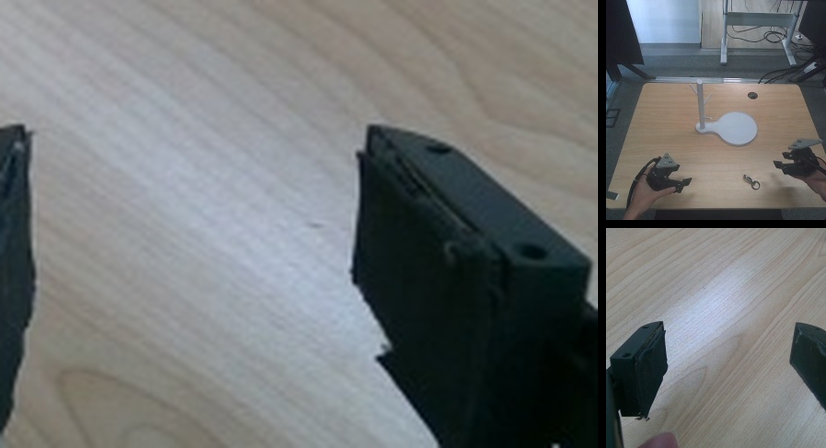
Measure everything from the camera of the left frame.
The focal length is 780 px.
the spot at (571, 307) depth from viewpoint: 78 mm
the spot at (506, 37) depth estimate: 224 mm
farther from viewpoint the spot at (489, 101) vs the spot at (126, 257): the spot at (489, 101)
nearest to cam (the spot at (539, 399)|the spot at (162, 176)): the spot at (539, 399)
the spot at (506, 37) distance from the spot at (489, 101): 21 mm
the spot at (279, 154) distance to camera: 202 mm
